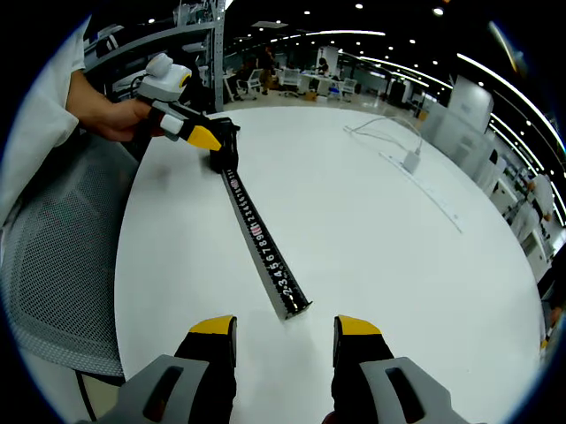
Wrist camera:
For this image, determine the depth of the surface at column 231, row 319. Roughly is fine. 9 cm
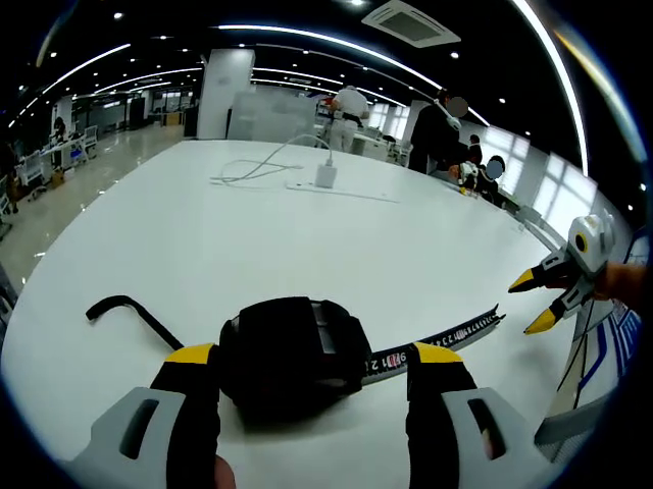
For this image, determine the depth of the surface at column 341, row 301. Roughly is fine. 22 cm
